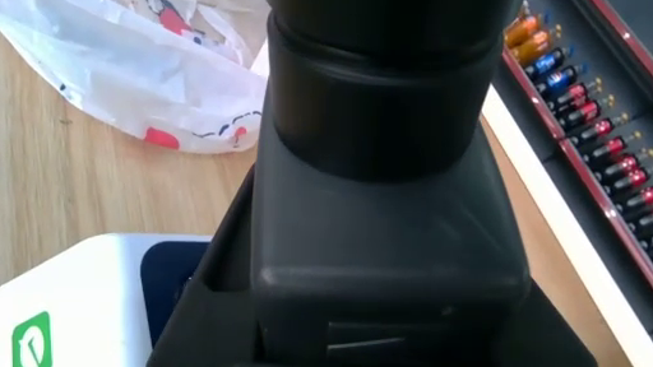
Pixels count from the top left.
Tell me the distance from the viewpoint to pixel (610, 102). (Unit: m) 1.588 metres
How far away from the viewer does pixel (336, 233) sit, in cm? 6.4 centimetres
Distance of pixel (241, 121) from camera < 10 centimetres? nope
